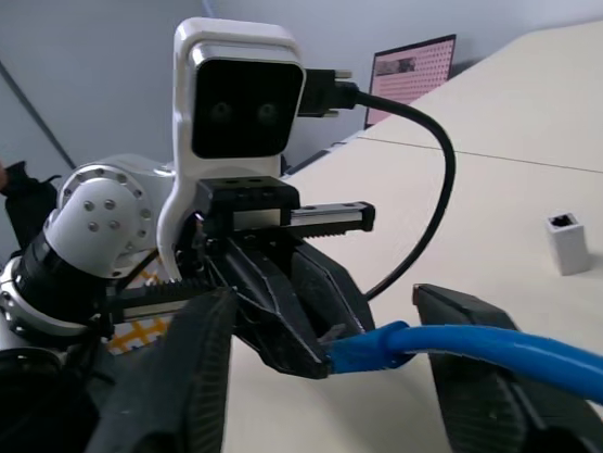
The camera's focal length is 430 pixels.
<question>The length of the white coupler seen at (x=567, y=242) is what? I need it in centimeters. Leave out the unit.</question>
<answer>3.6</answer>
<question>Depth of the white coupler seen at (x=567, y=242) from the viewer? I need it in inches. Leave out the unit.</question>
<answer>9.6</answer>
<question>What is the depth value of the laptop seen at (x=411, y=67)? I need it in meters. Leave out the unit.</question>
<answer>0.897</answer>
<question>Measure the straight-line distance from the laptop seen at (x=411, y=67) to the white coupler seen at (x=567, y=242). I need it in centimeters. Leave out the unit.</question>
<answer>77.6</answer>
